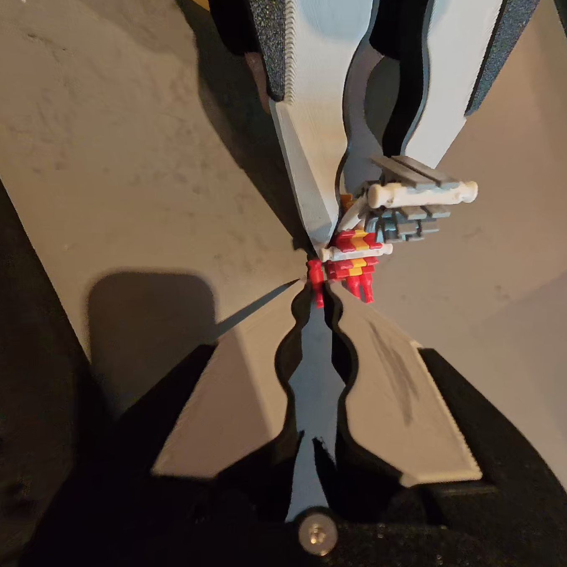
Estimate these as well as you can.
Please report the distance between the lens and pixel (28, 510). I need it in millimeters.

Roughly 109 millimeters.

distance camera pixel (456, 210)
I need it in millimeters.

Looks like 175 millimeters.

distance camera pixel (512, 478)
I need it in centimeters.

I'd say 5 centimeters.

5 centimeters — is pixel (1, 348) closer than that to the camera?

no

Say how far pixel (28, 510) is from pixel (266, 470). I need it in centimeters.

approx 9 centimeters

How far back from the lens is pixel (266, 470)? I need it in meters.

Looks like 0.07 meters.

